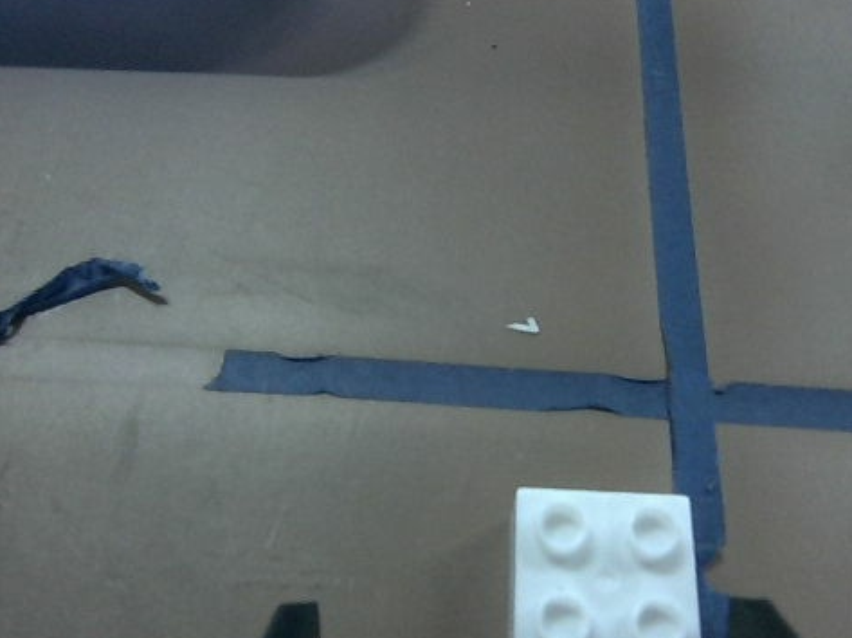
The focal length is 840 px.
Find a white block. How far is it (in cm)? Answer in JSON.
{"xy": [606, 604], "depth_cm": 14.2}
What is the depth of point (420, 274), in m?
0.20
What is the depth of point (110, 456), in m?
0.17
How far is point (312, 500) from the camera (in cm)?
17.2
